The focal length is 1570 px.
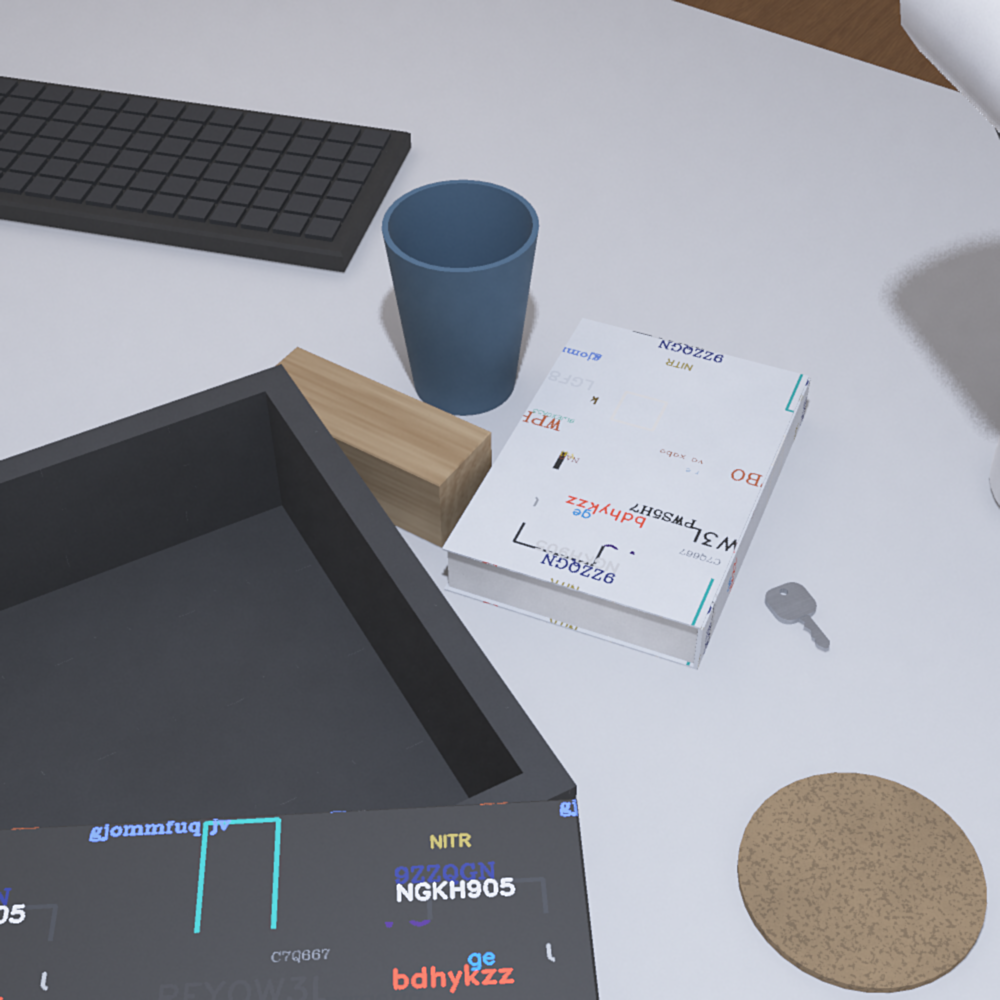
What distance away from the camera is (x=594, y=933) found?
0.592m

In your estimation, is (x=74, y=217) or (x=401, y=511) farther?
(x=74, y=217)

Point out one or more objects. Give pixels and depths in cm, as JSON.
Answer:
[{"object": "book", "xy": [630, 491], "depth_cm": 71.8}, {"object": "coaster", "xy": [861, 882], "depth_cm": 60.2}]

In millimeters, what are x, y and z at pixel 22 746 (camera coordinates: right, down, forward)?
(-197, 102, 650)

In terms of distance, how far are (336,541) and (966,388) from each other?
1.134 ft

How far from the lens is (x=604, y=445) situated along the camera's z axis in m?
0.740

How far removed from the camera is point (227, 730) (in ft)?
2.148

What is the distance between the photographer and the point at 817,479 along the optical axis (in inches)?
30.02

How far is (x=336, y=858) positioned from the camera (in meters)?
0.366

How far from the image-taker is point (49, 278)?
87.8 centimetres

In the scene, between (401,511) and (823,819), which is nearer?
(823,819)

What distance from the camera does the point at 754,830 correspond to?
2.028 feet

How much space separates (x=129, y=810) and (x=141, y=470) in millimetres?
151

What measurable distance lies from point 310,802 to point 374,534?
0.110m

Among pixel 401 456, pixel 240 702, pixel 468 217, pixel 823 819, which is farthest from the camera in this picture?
pixel 468 217

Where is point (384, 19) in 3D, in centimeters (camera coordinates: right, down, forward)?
(-7.9, -33.1, 108.2)

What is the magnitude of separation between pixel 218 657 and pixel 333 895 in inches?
13.17

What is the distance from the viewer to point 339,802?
2.065 ft
